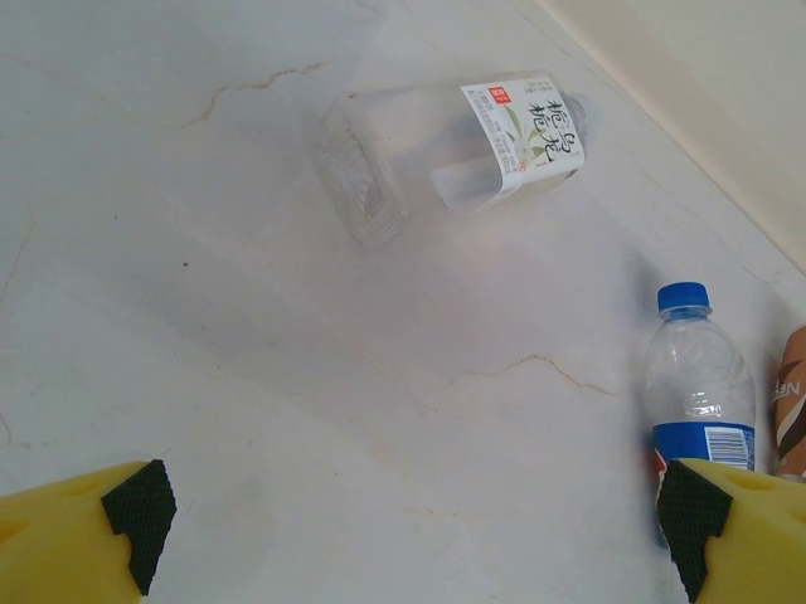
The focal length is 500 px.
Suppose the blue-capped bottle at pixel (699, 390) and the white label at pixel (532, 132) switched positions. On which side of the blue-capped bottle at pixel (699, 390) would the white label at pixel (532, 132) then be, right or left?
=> right
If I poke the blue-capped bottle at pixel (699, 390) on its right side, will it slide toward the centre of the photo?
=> yes
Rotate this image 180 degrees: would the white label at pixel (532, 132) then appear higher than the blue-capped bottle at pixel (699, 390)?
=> no
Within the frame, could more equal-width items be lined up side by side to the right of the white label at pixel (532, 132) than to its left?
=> no
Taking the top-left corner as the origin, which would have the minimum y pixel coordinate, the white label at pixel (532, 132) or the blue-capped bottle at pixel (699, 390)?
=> the white label
